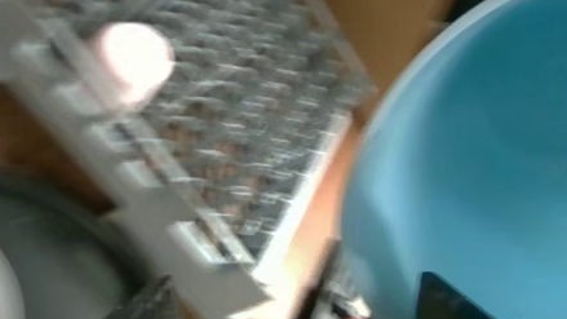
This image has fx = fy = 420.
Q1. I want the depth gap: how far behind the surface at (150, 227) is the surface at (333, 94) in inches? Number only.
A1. 12.1

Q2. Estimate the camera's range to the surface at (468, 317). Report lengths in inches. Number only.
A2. 2.8

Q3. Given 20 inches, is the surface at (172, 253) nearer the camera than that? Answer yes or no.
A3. yes

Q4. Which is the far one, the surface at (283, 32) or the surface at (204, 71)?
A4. surface at (283, 32)

